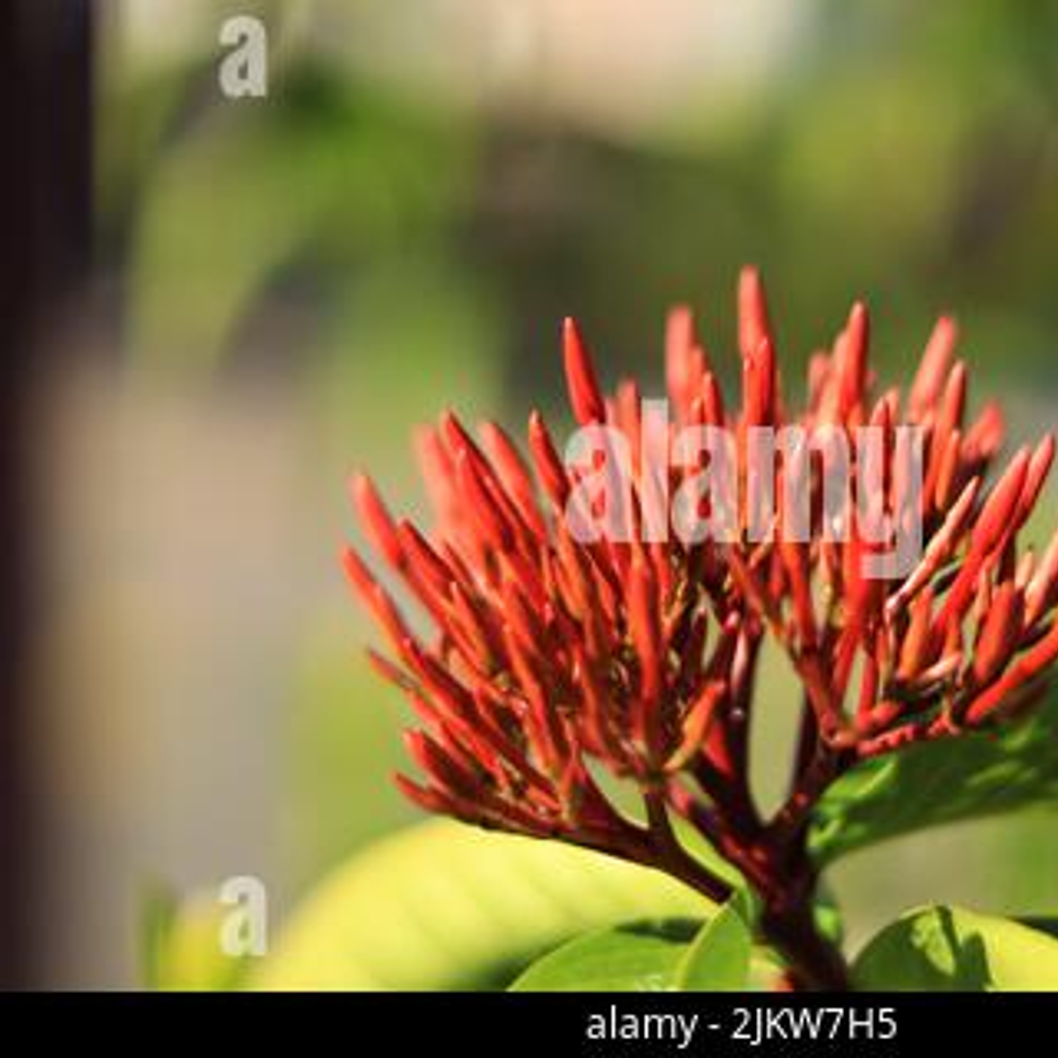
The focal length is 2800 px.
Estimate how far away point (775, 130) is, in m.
0.365
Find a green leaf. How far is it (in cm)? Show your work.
Position in the image: (457, 910)
Edge pixels: (269, 940), (712, 904)
Size in pixels = sqrt((712 - 269)**2 + (940 - 904)**2) = 444 px
Actual size ~ 4.6 cm
Distance = focal length * actual size / size in pixels = 2800 * 4.6 / 444 = 29.0 cm
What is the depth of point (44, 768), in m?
0.311
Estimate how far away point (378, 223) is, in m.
0.337
